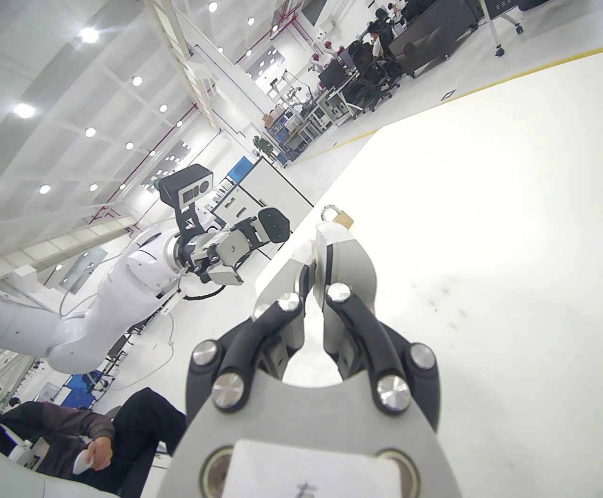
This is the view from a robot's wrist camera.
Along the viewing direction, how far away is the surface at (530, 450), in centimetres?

10.8

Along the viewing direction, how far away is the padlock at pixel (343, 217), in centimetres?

42.7

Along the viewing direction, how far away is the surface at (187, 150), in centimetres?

564.3

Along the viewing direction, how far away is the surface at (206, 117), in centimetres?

559.6

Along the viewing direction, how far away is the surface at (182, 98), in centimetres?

513.0

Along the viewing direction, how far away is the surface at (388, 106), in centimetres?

335.9

